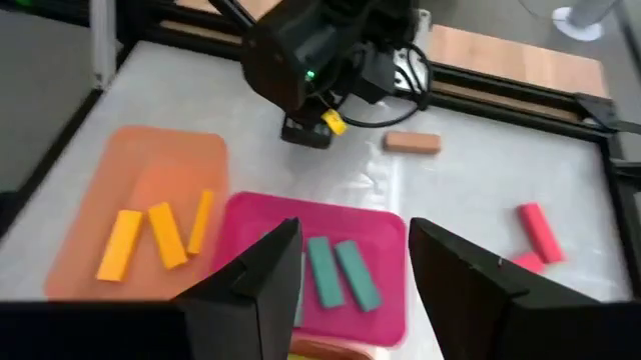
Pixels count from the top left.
For a person standing opposite the camera and facing it, which side of the yellow block seen at [112, 269] is the teal block seen at [351, 259] on from their point of view, right or left?
Answer:
left
If the yellow block seen at [112, 269] slid steadily rightward across the picture while the teal block seen at [351, 259] stayed put, would their side-to-side gap shrink at first?
Answer:
yes
